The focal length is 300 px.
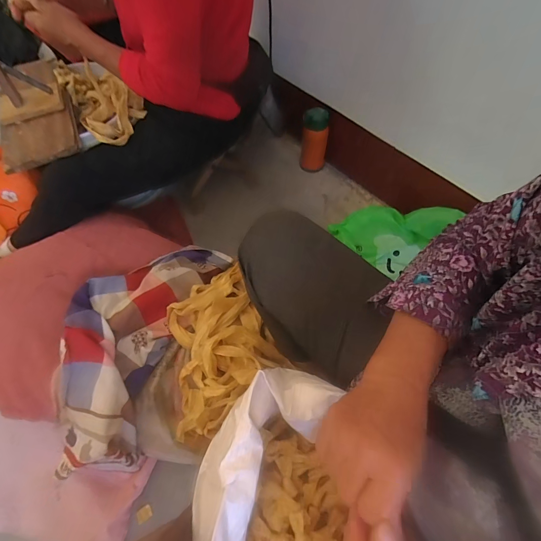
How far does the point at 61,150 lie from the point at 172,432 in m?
0.652

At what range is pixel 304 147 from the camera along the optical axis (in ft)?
3.205

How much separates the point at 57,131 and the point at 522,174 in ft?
3.664

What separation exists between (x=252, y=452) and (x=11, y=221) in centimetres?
84.6

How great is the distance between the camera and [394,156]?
3.329 feet

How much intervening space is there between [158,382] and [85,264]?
1.034 feet

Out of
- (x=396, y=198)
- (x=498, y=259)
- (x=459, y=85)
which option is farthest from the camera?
(x=396, y=198)

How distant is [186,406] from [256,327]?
0.199 m

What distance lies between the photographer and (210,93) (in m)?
0.702

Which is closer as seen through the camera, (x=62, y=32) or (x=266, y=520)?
(x=266, y=520)

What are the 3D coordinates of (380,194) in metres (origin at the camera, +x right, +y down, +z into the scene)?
(0.428, -0.294, 1.175)

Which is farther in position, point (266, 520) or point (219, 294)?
point (219, 294)

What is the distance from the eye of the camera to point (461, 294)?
0.314m

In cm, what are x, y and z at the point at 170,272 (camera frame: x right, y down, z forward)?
(-21.8, 0.4, 66.4)

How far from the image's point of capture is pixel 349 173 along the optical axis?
1093 mm

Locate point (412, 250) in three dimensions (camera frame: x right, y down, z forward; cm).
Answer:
(39.7, -5.6, 84.6)

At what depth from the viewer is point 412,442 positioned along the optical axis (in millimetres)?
237

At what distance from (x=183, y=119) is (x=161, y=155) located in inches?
5.27

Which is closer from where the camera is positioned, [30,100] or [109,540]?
[109,540]

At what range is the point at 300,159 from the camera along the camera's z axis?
40.09 inches

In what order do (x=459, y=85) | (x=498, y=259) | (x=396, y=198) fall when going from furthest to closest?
(x=396, y=198)
(x=459, y=85)
(x=498, y=259)

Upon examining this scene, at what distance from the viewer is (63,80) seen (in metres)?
0.771

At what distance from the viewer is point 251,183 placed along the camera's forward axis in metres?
1.033
